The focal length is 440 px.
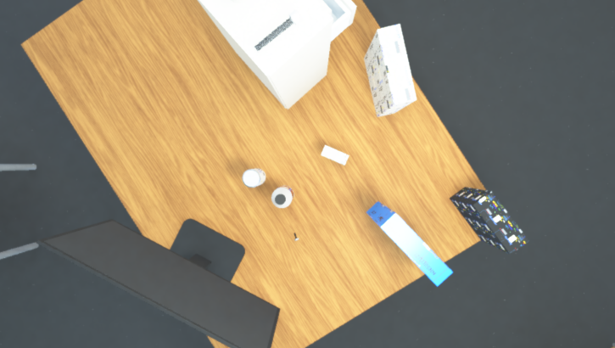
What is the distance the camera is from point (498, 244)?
1.206 meters

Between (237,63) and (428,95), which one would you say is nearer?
(237,63)

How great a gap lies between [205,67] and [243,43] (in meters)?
0.580

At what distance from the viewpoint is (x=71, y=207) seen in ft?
6.768

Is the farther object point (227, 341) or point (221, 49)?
point (221, 49)

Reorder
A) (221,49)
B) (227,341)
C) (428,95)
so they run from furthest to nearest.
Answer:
(428,95), (221,49), (227,341)

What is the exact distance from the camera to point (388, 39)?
1.057 meters

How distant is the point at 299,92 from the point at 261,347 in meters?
0.686

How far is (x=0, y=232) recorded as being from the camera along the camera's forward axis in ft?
6.803

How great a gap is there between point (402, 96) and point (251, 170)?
46.0 cm

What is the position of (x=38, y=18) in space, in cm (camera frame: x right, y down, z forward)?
(-128.6, -74.5, 203.9)

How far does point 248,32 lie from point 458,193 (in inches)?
32.57

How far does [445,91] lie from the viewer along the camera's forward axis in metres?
2.014

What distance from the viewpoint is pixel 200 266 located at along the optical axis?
1286mm

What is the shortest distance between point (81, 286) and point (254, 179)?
53.77 inches

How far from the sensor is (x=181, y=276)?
1.117 meters

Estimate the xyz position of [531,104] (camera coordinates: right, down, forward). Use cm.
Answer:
(99.7, -30.9, 200.9)

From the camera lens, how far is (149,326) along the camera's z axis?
2073mm

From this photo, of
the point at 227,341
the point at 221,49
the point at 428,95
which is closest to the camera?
the point at 227,341

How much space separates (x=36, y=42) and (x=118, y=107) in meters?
0.342

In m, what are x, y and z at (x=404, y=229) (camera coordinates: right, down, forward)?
(0.231, 0.133, 1.066)

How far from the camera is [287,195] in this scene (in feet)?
4.052
